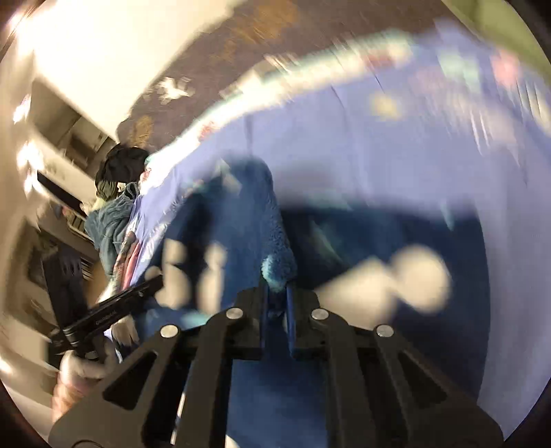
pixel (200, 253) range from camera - 8.6 in
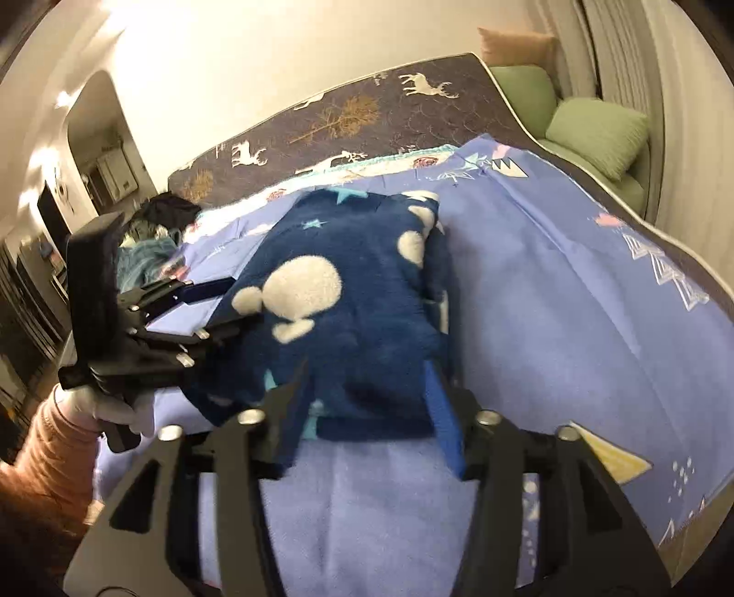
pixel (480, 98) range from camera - 37.2 in
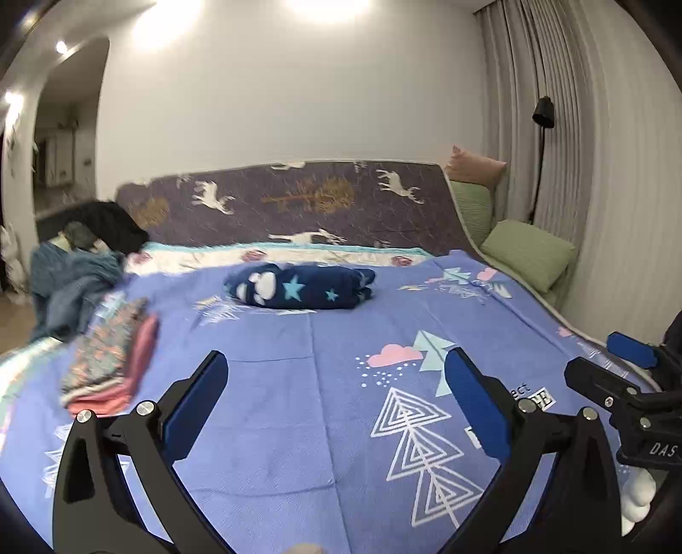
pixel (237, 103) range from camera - 45.5 in
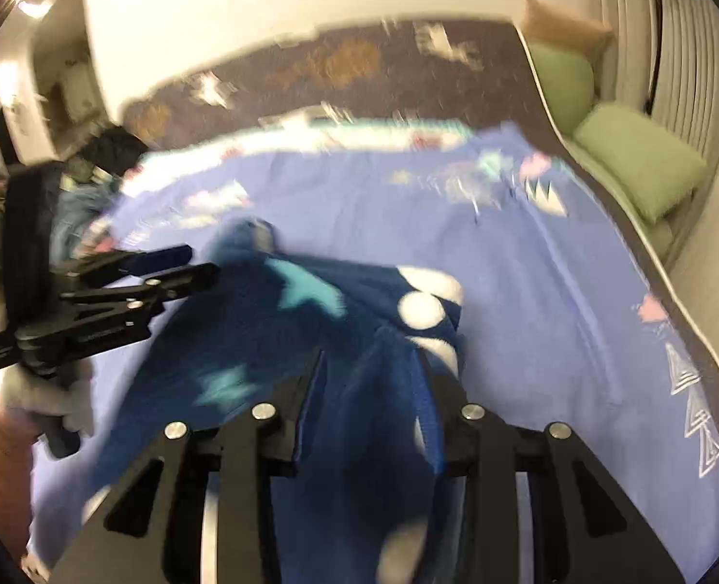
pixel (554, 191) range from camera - 14.4 in
